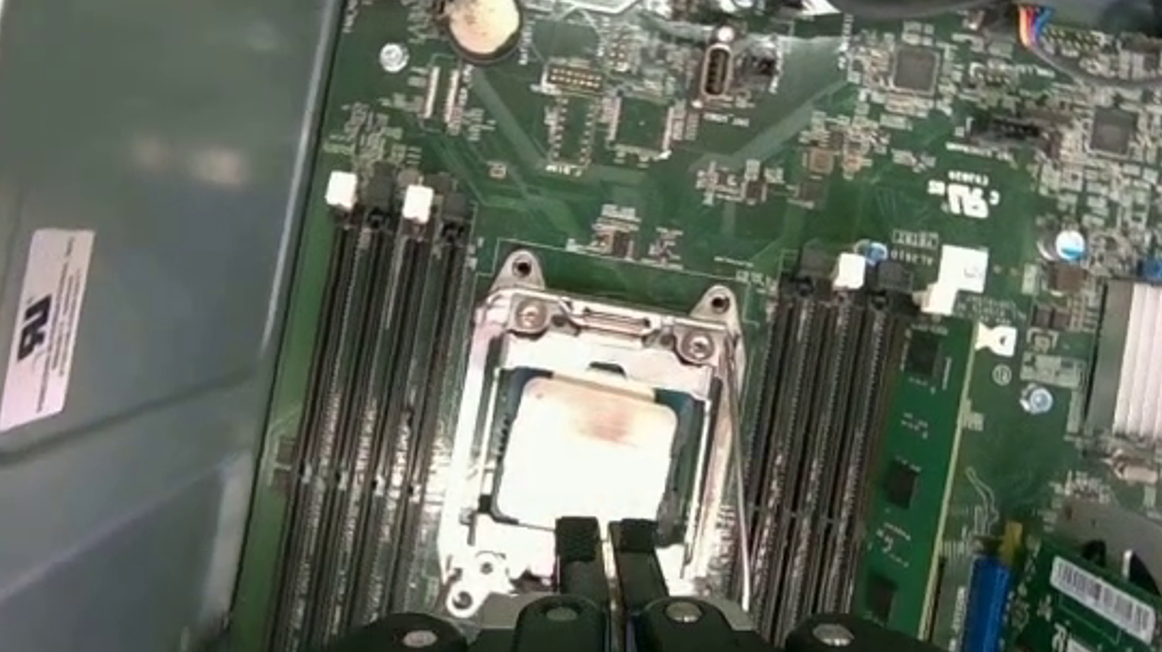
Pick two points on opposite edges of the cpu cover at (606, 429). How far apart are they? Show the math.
True size ≈ 7.8 cm
Opposite edges: (454, 434), (738, 426)
Size in pixels = sqrt((738 - 454)^2 + (434 - 426)^2) = 284 px
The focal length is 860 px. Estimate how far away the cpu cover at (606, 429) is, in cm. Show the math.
Distance from the camera = focal length * true size / size in pixels = 860 * 7.8 / 284 = 23.6 cm
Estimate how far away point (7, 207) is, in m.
0.114
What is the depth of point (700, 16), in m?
0.241
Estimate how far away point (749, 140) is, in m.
0.240
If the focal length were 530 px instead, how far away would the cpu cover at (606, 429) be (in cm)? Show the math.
Distance from the camera = focal length * true size / size in pixels = 530 * 7.8 / 284 = 14.6 cm
